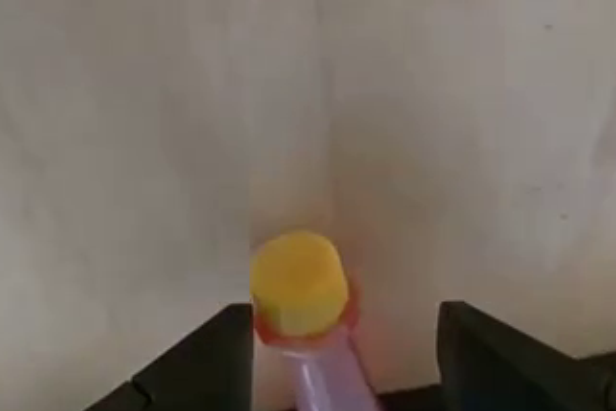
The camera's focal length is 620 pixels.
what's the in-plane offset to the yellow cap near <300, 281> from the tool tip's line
left by 0.8 centimeters / up by 0.7 centimeters

